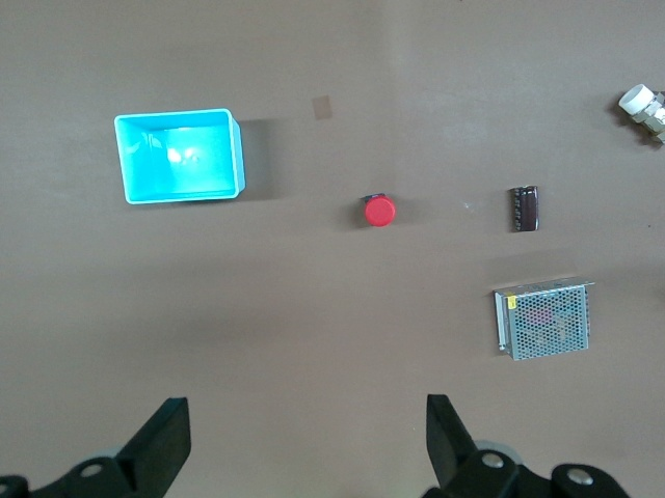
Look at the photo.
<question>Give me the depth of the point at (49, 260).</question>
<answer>about 59.1 cm</answer>
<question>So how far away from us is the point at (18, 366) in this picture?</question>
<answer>about 62.2 cm</answer>
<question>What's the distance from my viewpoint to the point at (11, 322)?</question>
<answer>about 60.9 cm</answer>
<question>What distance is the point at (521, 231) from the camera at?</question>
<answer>about 56.5 cm</answer>
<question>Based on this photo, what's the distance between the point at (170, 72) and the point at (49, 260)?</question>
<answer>about 33.0 cm</answer>
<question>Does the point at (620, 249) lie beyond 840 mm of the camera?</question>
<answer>nope</answer>
